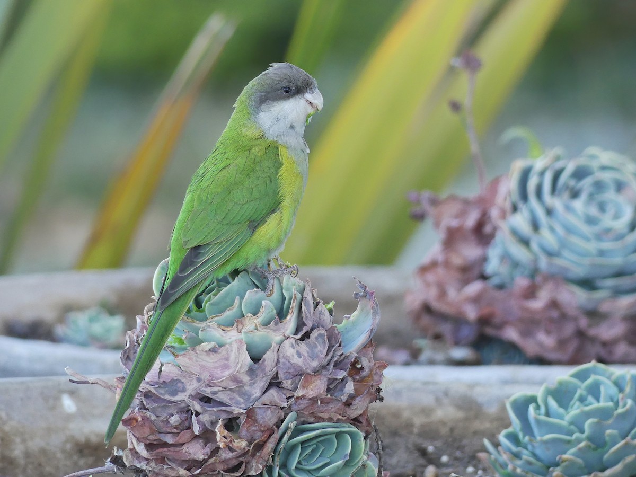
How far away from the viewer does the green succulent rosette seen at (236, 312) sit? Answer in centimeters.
60.7 cm
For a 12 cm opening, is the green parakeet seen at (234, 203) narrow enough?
Yes
